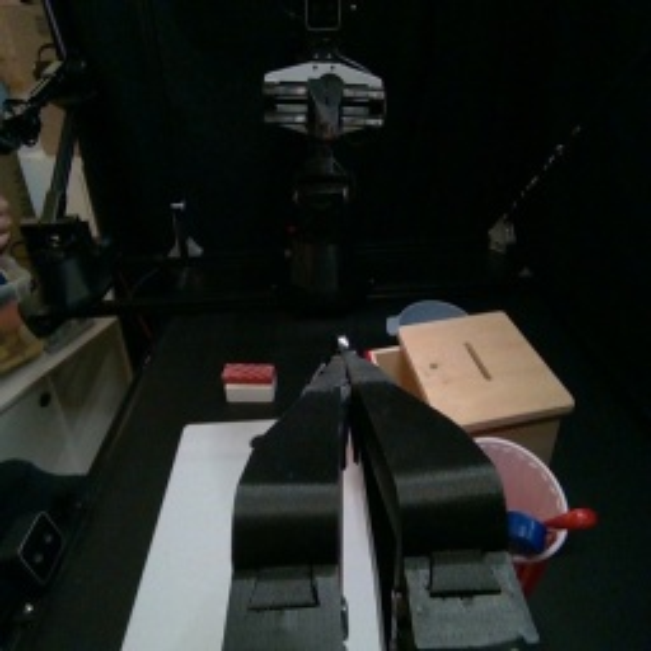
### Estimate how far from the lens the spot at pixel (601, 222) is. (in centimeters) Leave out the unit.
64.2

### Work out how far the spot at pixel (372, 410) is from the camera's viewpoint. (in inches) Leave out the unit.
3.9

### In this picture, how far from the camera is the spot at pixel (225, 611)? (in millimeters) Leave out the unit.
373

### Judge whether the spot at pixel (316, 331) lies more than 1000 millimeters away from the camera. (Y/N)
N

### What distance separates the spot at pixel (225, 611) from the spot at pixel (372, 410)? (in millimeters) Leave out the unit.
347

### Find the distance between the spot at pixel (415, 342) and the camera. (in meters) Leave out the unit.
0.476

